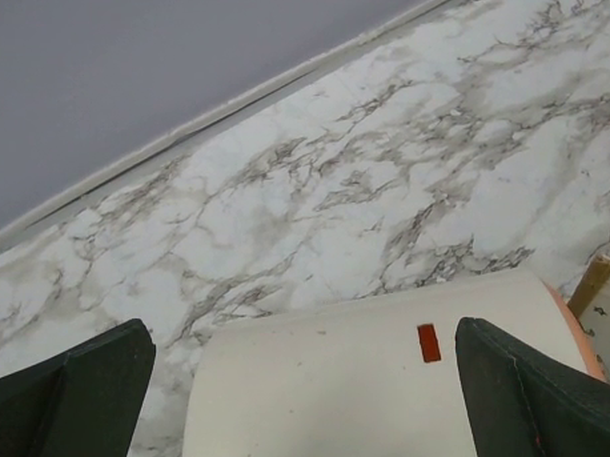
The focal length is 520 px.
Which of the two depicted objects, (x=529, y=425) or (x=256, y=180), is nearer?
(x=529, y=425)

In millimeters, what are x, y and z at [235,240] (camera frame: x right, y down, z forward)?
(-73, 13, 556)

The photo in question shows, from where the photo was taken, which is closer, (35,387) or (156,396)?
(35,387)

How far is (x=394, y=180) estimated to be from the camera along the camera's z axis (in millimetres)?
551

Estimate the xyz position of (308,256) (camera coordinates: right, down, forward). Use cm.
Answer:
(0.4, 2.9, 52.6)

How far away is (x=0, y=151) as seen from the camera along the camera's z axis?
58.2 cm

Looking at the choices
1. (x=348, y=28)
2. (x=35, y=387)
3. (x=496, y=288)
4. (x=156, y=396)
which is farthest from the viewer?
(x=348, y=28)

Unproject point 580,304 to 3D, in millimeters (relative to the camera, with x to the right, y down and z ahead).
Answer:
(194, 53, 356)

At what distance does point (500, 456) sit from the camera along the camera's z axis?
4.38 inches

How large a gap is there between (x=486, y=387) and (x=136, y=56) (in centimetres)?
55.4

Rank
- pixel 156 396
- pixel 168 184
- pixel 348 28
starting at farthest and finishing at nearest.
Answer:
pixel 348 28, pixel 168 184, pixel 156 396

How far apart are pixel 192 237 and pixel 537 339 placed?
1.400ft

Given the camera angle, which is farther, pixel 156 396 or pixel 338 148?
pixel 338 148

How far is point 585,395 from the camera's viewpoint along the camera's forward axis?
0.282 feet

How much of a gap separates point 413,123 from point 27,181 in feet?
1.47

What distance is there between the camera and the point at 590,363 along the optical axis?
0.19 m

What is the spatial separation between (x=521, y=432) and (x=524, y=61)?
587 mm

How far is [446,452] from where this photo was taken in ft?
0.60

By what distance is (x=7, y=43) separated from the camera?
51.3 centimetres

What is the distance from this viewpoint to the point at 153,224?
0.59 m

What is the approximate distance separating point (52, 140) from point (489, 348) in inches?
23.43

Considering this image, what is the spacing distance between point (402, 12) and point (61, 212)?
1.602 feet

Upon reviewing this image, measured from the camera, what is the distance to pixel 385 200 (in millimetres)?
541
